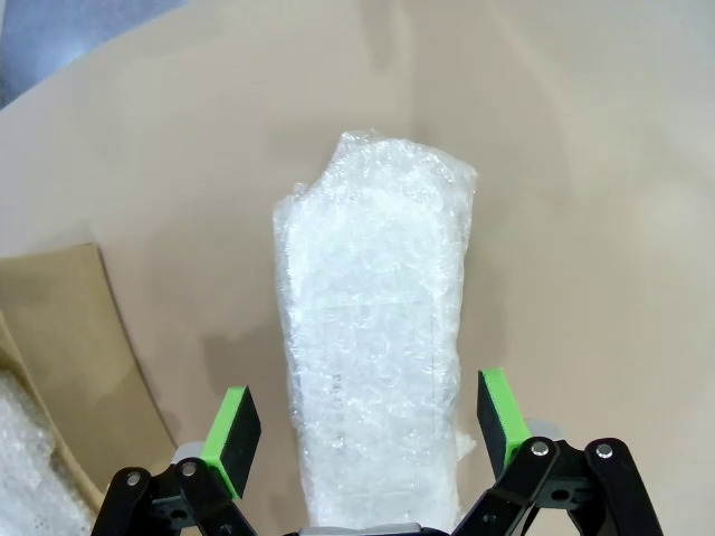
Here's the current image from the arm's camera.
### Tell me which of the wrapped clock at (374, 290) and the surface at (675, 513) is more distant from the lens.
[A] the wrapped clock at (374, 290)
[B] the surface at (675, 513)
B

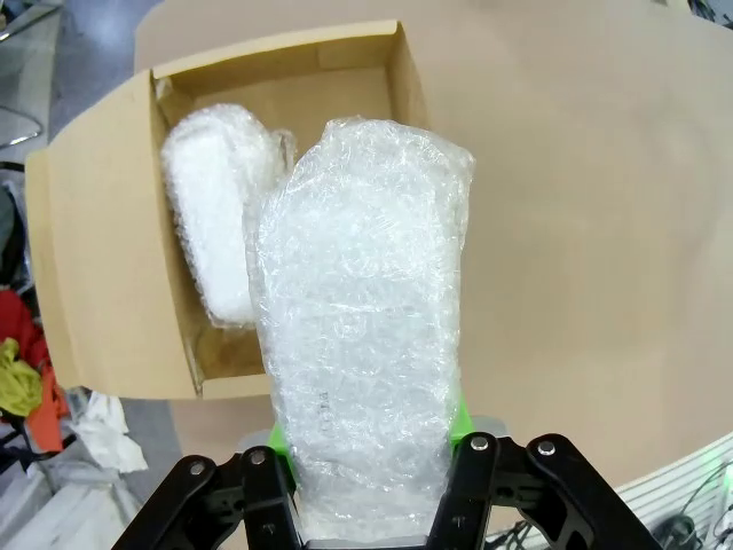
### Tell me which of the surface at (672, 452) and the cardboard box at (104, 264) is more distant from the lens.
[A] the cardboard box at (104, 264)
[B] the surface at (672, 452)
B

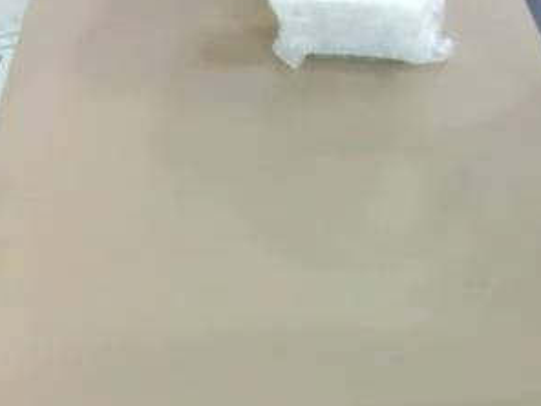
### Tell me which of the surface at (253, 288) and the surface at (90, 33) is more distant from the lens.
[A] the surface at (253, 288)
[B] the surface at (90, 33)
B

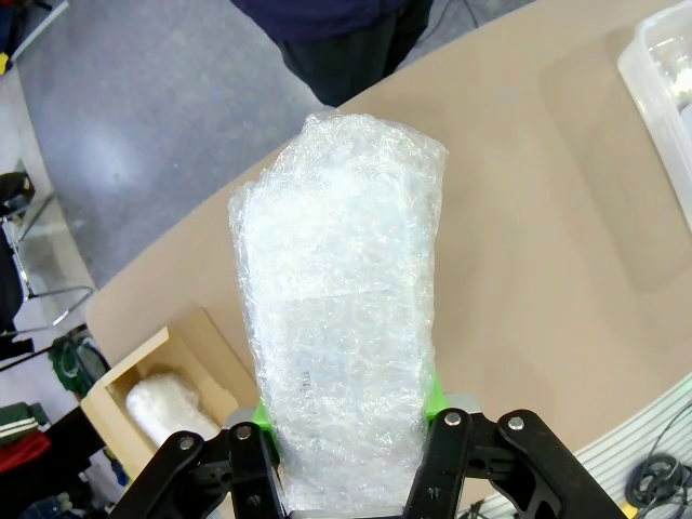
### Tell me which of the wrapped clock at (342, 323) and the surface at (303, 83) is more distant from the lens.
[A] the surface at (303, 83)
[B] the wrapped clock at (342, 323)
A

